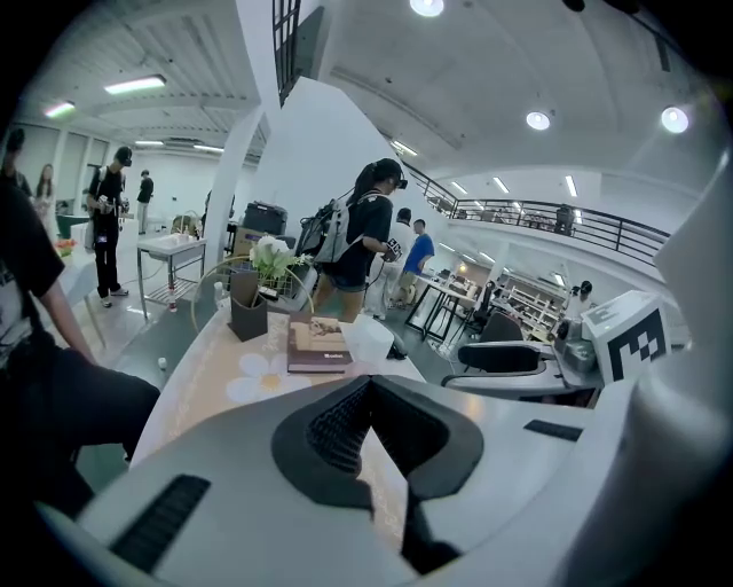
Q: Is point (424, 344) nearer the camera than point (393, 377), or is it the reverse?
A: Point (393, 377)
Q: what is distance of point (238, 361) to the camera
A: Approximately 0.321 m
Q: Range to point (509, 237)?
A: Approximately 3.607 m
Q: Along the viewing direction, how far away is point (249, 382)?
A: Approximately 0.288 m
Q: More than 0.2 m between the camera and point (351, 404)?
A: Nope
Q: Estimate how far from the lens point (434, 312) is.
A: Approximately 2.577 m
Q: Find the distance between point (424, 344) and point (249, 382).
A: Approximately 2.169 m
